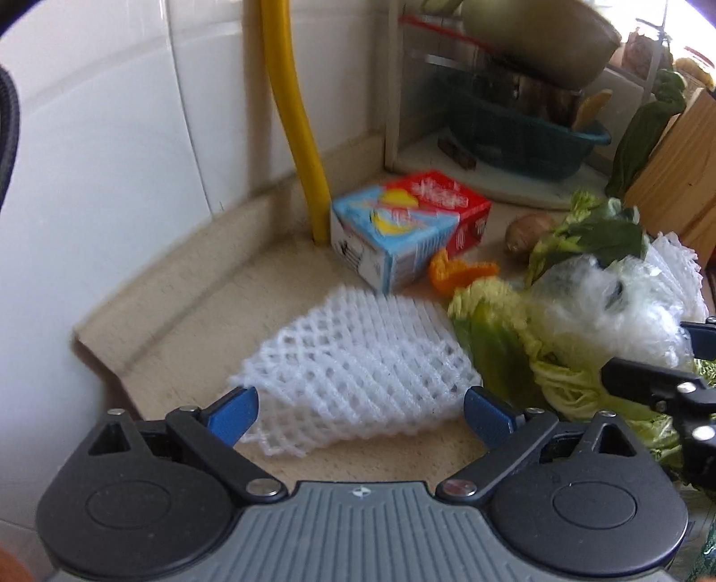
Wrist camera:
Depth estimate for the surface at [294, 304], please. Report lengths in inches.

8.4 inches.

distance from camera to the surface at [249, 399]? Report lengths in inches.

5.1 inches.

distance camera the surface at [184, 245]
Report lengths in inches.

7.6 inches.

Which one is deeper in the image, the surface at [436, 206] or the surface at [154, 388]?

The surface at [436, 206].

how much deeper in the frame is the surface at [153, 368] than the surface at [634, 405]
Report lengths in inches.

2.8 inches.

